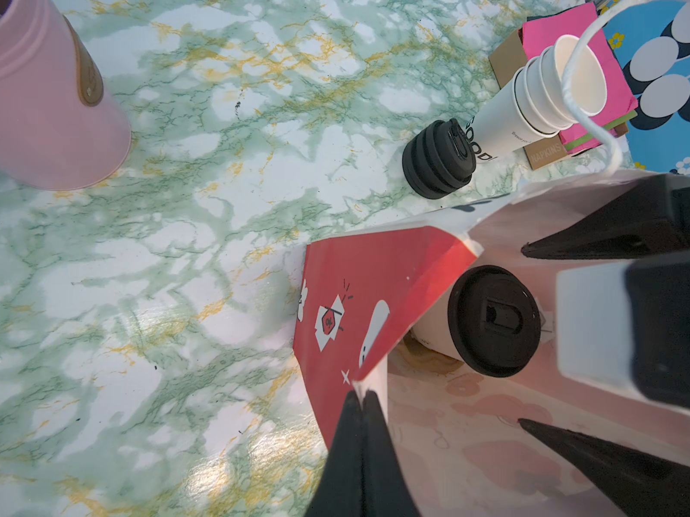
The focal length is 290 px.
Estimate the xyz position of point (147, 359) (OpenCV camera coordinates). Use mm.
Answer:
(-180, 86, 281)

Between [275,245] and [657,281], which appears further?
[275,245]

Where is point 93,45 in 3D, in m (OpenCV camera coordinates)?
(-0.251, -0.200, 0.291)

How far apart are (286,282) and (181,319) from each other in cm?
10.4

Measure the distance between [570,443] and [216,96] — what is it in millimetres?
402

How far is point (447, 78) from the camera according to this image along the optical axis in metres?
0.437

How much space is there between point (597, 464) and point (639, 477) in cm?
1.4

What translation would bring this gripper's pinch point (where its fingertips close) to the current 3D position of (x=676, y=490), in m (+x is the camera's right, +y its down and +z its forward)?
(0.116, 0.035, 0.007)

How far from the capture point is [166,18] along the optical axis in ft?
1.029

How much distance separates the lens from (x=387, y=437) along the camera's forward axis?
0.075 meters

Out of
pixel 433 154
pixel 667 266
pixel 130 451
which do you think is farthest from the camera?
pixel 433 154

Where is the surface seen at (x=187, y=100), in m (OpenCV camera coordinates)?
(-0.170, -0.161, 0.313)

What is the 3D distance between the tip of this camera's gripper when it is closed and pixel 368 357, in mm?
15

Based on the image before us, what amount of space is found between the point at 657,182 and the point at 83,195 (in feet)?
1.353

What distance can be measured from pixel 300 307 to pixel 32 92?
0.752 feet

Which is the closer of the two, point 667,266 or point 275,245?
point 667,266

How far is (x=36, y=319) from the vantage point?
260 mm

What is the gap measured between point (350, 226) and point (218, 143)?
17.2cm

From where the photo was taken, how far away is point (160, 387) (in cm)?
28.2

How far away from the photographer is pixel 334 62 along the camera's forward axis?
0.375m

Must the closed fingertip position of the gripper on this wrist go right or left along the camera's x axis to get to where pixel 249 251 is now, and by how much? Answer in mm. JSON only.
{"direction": "left", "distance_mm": 105}

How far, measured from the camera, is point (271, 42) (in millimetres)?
349

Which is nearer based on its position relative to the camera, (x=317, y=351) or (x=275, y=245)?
(x=317, y=351)

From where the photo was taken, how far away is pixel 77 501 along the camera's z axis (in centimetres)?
25.8

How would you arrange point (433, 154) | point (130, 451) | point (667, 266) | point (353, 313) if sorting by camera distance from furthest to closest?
1. point (433, 154)
2. point (130, 451)
3. point (353, 313)
4. point (667, 266)

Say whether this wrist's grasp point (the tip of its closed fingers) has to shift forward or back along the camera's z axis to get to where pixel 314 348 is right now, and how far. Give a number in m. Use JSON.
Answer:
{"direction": "forward", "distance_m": 0.092}

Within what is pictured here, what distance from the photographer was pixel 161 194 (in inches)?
11.71
